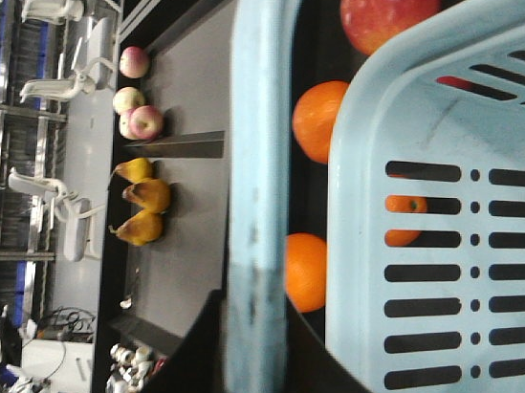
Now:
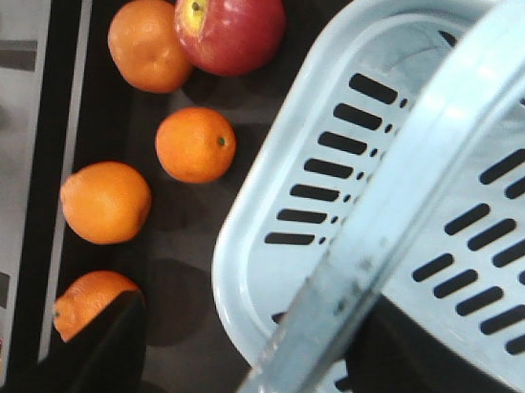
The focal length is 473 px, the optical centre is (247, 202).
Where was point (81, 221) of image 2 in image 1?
hidden
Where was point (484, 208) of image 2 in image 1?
out of view
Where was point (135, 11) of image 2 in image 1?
[317, 96]
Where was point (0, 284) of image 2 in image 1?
hidden
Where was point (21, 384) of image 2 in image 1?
on the gripper
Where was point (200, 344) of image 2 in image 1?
out of view
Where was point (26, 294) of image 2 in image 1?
hidden
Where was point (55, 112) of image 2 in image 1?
hidden
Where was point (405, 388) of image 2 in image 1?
on the gripper
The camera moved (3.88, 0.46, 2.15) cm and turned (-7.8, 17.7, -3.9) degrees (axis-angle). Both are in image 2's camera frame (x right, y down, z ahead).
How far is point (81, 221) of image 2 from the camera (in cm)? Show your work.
Same point in image 1: hidden, so can't triangulate
Estimated depth ≈ 50.4 cm
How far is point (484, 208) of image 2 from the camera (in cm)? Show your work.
Same point in image 1: out of view, so can't triangulate
Estimated depth ≈ 31.2 cm
